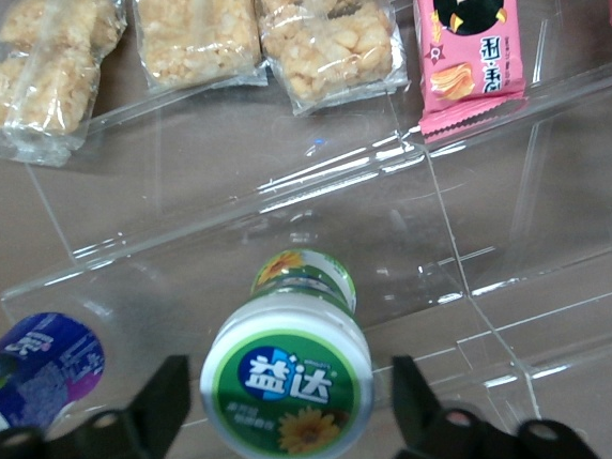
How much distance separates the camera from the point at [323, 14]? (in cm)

22.5

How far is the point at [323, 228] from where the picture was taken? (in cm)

28.8

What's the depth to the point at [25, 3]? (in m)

0.253

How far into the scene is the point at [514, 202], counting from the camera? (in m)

0.275

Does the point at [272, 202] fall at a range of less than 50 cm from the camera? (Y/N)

Y

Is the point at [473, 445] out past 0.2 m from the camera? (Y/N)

N

